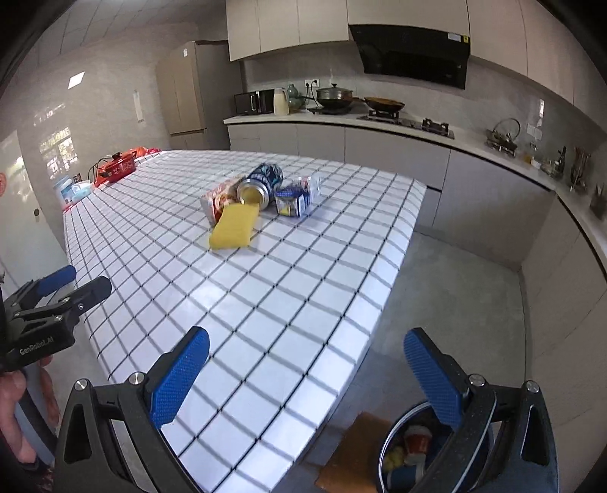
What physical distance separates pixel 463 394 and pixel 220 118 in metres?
2.69

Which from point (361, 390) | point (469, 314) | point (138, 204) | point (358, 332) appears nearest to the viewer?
point (358, 332)

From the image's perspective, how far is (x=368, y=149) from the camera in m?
1.49

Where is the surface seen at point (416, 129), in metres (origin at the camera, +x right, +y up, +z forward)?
(0.735, 0.873, 1.239)

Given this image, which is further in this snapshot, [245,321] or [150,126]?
[150,126]

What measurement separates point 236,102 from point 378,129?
1.52m

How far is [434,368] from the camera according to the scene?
7.5 cm

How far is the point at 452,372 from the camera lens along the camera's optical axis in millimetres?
67

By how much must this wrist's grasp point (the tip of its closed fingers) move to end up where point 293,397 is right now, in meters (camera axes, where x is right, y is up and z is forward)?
(-0.012, -0.087, 0.056)

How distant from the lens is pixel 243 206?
383 millimetres

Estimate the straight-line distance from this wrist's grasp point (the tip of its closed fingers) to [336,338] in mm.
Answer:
113

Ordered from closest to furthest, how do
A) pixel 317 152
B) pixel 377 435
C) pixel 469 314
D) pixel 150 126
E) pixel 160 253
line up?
pixel 160 253 < pixel 377 435 < pixel 469 314 < pixel 317 152 < pixel 150 126

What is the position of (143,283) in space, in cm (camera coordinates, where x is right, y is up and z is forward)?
(-25.0, -3.4, 29.6)

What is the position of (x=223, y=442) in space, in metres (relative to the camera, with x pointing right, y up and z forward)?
(-0.073, -0.159, 0.150)

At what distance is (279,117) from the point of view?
169.5 centimetres

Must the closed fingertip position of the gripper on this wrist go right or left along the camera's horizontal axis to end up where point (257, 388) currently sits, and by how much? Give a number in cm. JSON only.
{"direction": "left", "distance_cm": 4.7}

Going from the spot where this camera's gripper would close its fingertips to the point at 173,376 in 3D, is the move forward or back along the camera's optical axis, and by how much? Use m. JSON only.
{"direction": "back", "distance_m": 0.059}

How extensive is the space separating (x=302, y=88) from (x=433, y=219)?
177.7cm

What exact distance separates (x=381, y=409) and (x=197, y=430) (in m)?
0.96

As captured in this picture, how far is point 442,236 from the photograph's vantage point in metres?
1.58

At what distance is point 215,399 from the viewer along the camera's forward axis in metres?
0.18

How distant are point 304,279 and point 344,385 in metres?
0.14

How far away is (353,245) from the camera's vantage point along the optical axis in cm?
33.1

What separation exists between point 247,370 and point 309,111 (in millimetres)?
2161

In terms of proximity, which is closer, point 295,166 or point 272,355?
point 272,355

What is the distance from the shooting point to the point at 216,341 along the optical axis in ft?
0.75

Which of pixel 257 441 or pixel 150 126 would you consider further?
pixel 150 126
